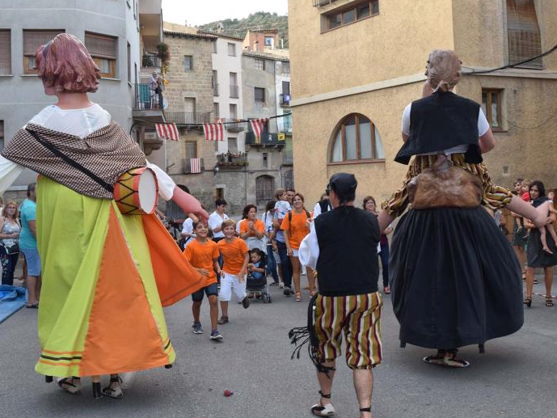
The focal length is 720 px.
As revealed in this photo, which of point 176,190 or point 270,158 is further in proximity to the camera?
point 270,158

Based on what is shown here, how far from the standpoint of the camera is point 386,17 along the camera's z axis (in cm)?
1985

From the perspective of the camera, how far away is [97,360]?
4987 mm

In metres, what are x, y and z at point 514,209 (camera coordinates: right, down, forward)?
(1.98, 0.01, 6.05)

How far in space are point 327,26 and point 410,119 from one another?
17118 millimetres

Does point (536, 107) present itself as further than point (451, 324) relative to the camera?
Yes

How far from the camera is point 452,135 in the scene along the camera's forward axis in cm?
579

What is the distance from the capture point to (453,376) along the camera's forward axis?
19.5ft

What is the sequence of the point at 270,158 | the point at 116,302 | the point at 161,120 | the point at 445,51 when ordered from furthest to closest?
the point at 270,158 → the point at 161,120 → the point at 445,51 → the point at 116,302

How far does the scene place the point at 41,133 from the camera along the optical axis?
17.4 feet

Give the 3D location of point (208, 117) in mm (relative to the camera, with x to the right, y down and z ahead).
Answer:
(-5301, -6890, 54686)

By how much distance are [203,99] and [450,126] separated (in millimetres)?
50222

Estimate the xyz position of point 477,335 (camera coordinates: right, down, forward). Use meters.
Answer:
(1.57, 1.00, 5.70)

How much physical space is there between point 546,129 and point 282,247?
427 inches

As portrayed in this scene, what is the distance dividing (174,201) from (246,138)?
5189 centimetres

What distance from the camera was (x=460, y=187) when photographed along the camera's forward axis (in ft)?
19.4

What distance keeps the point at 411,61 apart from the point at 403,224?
13619 millimetres

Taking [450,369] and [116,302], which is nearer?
[116,302]

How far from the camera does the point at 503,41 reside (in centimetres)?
1901

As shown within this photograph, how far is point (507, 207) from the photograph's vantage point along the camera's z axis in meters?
6.12

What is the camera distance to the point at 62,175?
5227 millimetres

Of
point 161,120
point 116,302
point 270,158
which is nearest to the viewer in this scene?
point 116,302

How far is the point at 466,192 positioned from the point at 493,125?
1421 centimetres
